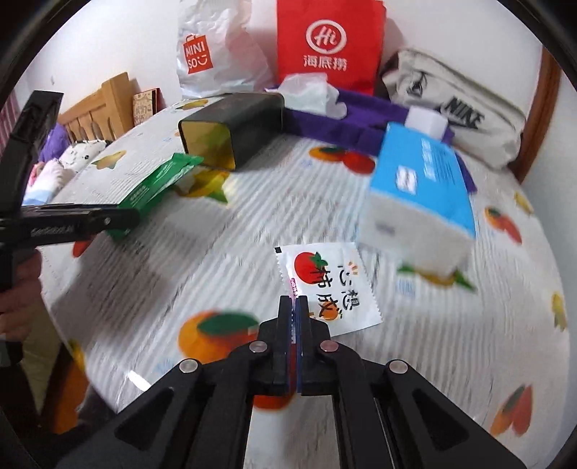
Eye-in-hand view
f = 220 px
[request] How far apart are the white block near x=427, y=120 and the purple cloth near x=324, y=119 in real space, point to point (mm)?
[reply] 174 millimeters
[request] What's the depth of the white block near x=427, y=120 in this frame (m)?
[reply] 0.263 meters
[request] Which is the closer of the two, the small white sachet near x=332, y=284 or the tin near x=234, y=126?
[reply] The small white sachet
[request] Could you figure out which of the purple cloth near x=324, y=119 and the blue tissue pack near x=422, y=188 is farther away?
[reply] The purple cloth
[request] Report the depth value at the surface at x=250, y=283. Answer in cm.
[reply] 15.0 centimeters
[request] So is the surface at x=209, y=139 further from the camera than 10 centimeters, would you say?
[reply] Yes
